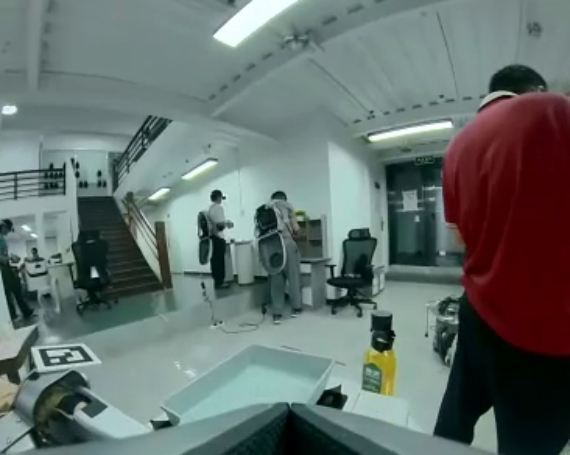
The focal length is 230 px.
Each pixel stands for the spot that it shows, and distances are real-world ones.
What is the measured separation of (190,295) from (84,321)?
1419 mm

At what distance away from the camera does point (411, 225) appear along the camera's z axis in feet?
15.08

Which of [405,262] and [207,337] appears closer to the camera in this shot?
[207,337]

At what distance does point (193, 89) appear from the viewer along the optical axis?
2.58 meters

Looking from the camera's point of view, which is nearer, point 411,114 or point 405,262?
point 411,114

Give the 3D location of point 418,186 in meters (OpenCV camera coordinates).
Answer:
(2.662, -0.939, 4.515)

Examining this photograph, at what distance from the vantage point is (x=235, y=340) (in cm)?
215.5

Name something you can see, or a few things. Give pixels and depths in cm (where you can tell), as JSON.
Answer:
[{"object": "red shirt", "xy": [527, 242]}, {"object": "pan", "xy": [248, 382], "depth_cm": 30.7}]

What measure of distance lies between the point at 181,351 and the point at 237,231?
2.59 m

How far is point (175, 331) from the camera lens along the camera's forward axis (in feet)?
7.66

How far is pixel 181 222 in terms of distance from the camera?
544.5cm

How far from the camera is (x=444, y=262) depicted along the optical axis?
4.15 meters

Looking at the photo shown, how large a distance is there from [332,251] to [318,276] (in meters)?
0.40

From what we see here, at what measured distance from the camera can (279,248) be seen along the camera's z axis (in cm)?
266.2

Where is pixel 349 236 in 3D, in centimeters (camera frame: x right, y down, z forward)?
(90.9, 10.2, 329.1)

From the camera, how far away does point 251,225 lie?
407.4cm

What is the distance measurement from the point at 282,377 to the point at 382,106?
3648mm
